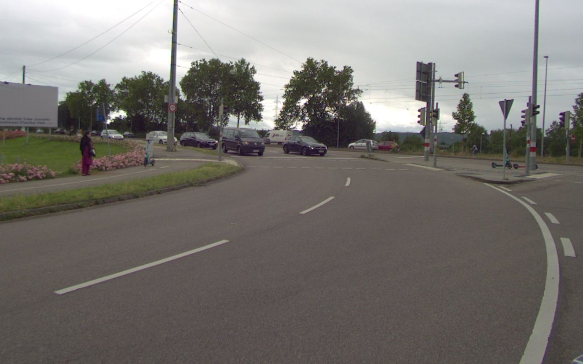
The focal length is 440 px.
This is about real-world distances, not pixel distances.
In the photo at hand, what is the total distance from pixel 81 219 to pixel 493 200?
10.3 metres

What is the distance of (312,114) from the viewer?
72707 mm

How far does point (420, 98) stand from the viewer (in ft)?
95.9

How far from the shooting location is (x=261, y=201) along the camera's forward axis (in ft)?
35.9

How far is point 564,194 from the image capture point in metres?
13.8

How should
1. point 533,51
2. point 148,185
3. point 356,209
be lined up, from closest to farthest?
point 356,209, point 148,185, point 533,51

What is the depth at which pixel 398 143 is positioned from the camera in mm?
57904

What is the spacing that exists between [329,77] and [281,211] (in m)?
62.3

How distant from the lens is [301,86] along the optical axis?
230 ft

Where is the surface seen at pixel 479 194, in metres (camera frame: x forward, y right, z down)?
(13.44, 5.35, 0.30)

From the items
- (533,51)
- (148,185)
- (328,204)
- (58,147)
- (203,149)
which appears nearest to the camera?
(328,204)

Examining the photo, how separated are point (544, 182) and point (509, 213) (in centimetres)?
871

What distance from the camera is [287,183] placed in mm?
15144

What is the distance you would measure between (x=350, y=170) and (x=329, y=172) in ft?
5.19

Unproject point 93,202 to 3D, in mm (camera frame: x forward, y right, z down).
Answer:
(10039, -4721, 478)

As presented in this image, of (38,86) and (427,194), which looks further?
(38,86)

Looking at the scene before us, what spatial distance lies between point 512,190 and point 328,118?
58.7 m

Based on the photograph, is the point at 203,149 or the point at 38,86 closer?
the point at 203,149

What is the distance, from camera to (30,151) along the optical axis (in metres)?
35.8

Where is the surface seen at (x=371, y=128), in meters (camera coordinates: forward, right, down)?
(70.63, 12.38, -8.20)

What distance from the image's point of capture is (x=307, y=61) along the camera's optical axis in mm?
72566

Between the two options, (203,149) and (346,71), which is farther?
(346,71)

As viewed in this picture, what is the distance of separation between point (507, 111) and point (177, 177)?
507 inches
